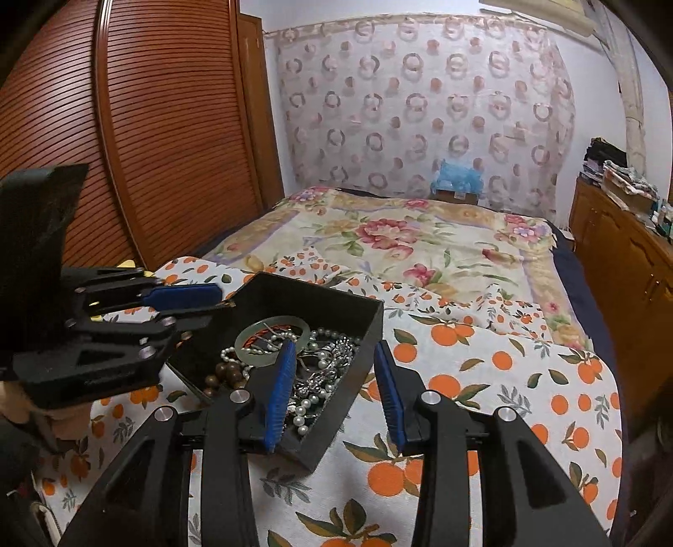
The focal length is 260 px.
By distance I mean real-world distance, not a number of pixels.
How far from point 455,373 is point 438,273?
0.629 metres

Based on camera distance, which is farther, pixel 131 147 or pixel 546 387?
pixel 131 147

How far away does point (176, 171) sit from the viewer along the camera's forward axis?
80.7cm

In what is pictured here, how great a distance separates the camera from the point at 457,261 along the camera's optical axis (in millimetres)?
820

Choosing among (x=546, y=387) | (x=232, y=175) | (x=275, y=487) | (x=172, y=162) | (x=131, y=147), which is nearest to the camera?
(x=275, y=487)

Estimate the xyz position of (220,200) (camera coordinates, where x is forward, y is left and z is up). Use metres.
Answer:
(1.063, 0.527, 0.384)

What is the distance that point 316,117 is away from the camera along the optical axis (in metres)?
1.794

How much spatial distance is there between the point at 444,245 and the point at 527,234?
0.465 m

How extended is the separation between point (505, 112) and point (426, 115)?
1.961 feet

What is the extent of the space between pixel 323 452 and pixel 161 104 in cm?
112.3

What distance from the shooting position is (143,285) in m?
0.143

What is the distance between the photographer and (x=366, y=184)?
6.585 feet

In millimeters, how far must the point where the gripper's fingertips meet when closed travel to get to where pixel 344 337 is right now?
94

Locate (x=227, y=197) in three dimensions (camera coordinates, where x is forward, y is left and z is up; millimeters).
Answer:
(1099, 507, 406)

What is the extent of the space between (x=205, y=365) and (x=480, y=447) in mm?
214

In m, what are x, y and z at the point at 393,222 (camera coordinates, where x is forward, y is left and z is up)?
(1.106, -0.256, 0.272)

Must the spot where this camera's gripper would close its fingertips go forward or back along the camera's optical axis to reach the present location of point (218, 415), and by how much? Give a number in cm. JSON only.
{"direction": "back", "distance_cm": 6.5}

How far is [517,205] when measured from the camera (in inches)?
59.36

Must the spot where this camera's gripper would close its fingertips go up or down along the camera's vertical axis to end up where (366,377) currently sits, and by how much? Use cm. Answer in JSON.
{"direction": "down", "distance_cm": 4.0}

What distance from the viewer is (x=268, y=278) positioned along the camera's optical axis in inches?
9.54

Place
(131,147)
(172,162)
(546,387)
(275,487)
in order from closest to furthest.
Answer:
1. (275,487)
2. (546,387)
3. (131,147)
4. (172,162)

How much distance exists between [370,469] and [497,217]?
1261mm

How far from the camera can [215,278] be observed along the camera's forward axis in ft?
1.143

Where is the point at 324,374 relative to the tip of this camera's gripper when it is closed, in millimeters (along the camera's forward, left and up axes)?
(61, 9, -33)

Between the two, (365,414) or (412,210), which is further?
(412,210)

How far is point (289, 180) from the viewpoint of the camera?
7.328 ft
